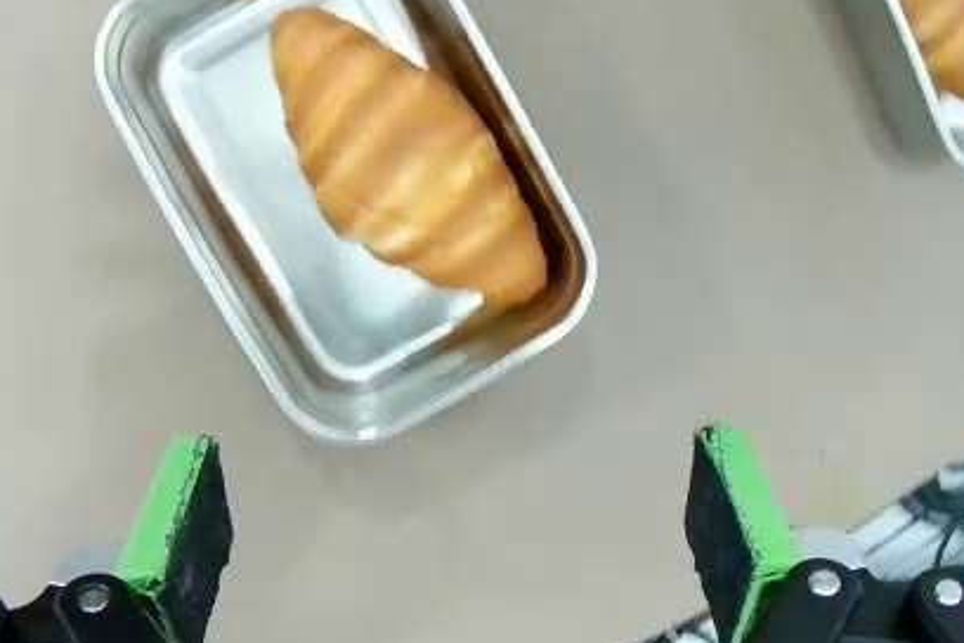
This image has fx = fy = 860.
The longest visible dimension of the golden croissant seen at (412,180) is 12 cm.
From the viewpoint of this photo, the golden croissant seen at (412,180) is 31 cm away.
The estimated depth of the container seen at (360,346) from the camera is 36 cm.
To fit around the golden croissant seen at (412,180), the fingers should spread 7 cm.
